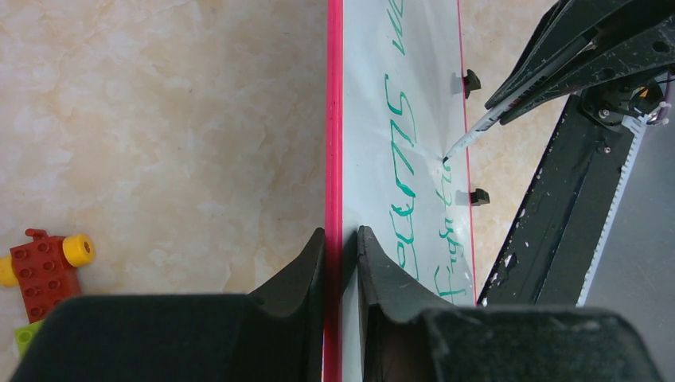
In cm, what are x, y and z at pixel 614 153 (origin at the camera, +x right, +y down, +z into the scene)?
(38.8, -5.3, 48.7)

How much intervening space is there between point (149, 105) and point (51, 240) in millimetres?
151

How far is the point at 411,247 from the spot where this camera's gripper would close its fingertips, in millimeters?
75

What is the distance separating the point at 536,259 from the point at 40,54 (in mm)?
588

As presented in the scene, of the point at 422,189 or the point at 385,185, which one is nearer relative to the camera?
the point at 385,185

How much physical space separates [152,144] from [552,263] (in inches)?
19.00

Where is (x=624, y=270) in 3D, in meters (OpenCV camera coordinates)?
(0.377, 0.106, 0.455)

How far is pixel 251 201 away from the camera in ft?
1.166

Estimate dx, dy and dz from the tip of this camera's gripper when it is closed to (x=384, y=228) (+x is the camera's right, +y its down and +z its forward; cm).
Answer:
(2.0, -0.1, 2.4)

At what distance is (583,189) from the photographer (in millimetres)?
463

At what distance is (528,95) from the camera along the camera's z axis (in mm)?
237

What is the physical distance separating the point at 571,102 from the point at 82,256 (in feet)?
2.020

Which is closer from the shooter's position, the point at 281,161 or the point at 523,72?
the point at 523,72

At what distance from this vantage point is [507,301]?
1.342 feet

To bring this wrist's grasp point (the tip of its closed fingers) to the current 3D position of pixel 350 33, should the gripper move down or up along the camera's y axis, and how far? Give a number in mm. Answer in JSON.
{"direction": "up", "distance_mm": 92}

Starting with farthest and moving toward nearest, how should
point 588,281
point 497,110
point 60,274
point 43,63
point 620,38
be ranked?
point 588,281
point 43,63
point 60,274
point 497,110
point 620,38

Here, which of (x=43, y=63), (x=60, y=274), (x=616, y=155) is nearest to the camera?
(x=60, y=274)

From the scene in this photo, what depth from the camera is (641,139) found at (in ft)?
1.664

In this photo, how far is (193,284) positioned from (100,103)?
20.0cm

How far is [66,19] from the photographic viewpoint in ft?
1.120

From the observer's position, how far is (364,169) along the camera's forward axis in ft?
0.520

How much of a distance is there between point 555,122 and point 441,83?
0.261m

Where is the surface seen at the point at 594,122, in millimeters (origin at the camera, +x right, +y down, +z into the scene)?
(361, -98, 490)

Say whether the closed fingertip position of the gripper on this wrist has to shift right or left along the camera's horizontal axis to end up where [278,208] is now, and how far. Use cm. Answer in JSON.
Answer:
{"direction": "left", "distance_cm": 6.9}

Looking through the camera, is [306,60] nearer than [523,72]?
No

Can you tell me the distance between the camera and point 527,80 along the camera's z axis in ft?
0.753

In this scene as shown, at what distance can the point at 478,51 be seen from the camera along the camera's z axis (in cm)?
46.7
